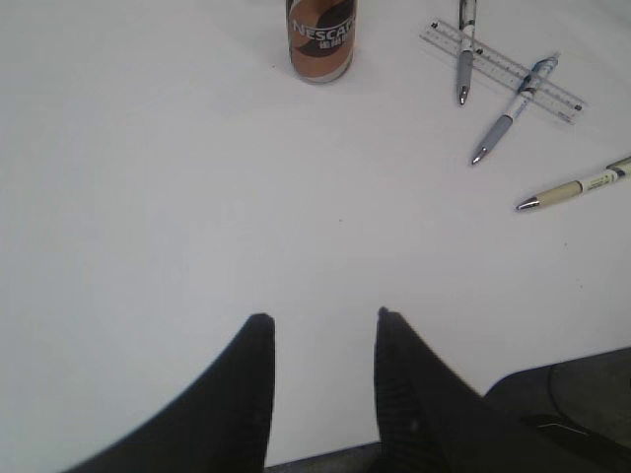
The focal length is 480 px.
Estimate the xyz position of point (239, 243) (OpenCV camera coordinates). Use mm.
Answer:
(-62, 19, 390)

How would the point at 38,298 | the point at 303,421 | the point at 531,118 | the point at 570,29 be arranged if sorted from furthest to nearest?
the point at 570,29 > the point at 531,118 > the point at 38,298 > the point at 303,421

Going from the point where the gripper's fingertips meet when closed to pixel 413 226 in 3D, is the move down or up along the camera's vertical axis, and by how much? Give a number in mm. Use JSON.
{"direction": "up", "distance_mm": 27}

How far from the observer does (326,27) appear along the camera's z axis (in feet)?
1.26

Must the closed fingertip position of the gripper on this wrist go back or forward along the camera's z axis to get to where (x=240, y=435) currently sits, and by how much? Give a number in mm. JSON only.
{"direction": "back", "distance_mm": 43}

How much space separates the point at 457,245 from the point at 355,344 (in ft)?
0.38

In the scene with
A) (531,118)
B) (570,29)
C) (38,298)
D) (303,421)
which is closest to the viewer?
(303,421)

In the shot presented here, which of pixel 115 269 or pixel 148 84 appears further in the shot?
pixel 148 84

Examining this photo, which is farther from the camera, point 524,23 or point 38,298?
point 524,23

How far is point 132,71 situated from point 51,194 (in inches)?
5.38

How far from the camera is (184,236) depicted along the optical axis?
0.39 m

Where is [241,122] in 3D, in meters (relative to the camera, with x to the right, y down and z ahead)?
(-0.067, -0.088, 0.435)

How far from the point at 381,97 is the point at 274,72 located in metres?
0.10

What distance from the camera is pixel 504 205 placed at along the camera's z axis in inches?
15.84

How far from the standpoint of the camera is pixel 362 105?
441mm

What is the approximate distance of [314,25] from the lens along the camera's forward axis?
384 mm

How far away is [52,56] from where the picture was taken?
18.26 inches

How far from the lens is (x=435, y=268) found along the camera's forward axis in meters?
0.38

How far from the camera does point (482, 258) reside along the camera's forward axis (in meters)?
0.39

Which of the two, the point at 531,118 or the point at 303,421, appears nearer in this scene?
the point at 303,421

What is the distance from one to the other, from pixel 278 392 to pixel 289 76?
279 millimetres

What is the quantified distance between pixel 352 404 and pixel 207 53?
339 millimetres

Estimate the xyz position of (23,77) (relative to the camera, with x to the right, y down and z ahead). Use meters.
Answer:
(-0.272, -0.133, 0.455)

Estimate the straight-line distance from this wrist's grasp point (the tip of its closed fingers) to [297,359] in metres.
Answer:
0.25

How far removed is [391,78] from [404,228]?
15.0cm

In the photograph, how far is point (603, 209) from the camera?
0.40 m

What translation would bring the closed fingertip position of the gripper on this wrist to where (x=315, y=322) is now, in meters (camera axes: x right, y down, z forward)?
(-0.003, 0.046, 0.246)
